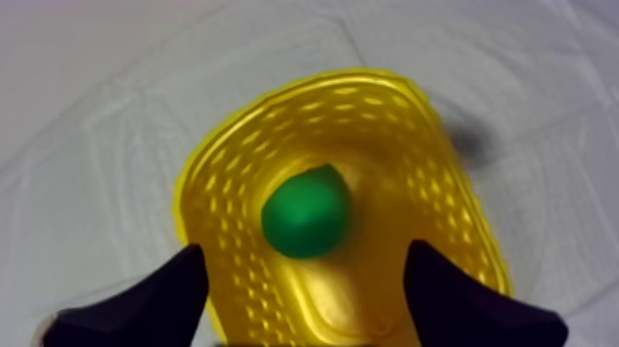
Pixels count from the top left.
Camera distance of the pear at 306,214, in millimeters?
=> I'd say 258 millimeters.
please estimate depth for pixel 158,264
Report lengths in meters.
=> It's roughly 0.333 meters from the lens.
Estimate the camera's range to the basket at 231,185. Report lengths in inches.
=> 10.9 inches or so.
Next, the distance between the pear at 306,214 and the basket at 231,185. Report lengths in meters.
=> Somewhere around 0.066 meters.
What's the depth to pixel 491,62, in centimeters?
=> I'd estimate 31.2 centimeters.
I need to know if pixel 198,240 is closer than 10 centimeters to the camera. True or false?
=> false
